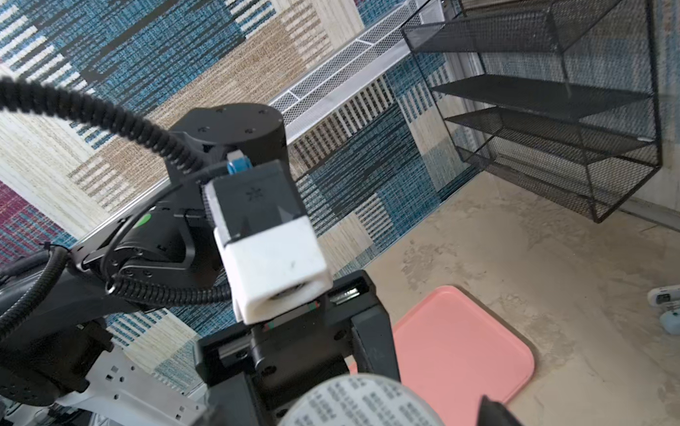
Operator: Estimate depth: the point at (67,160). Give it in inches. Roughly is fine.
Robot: 24 inches
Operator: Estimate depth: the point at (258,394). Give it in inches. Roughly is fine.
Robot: 6 inches
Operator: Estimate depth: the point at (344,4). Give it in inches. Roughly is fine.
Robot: 26 inches
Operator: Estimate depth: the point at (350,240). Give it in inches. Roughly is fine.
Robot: 33 inches
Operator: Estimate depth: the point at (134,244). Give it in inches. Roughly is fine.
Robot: 10 inches
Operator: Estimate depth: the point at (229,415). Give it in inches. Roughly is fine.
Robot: 6 inches
